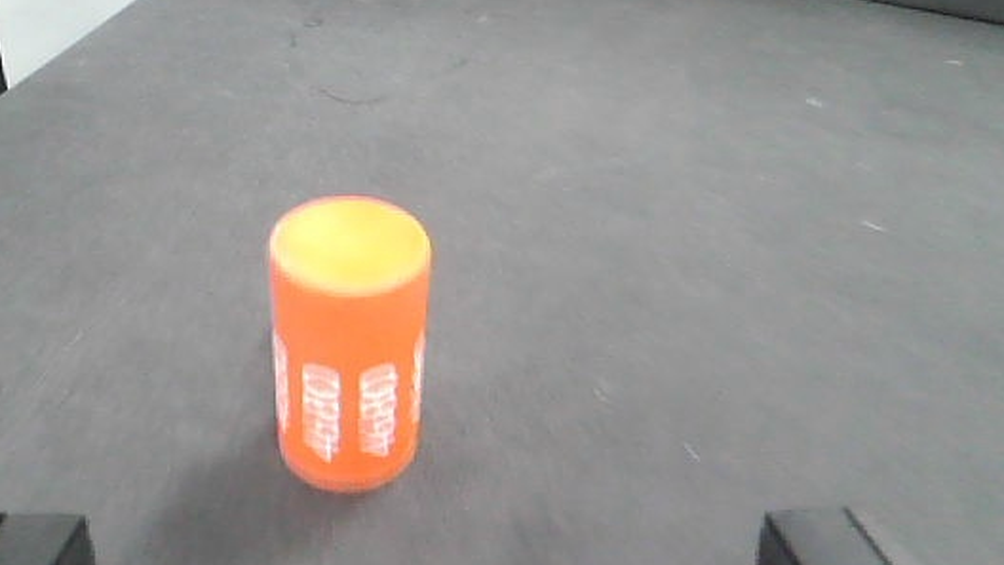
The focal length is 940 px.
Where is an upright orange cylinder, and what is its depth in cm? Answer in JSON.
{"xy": [350, 345], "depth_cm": 25.5}
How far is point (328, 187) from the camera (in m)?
0.422
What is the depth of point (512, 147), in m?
0.458
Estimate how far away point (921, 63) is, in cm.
56.8
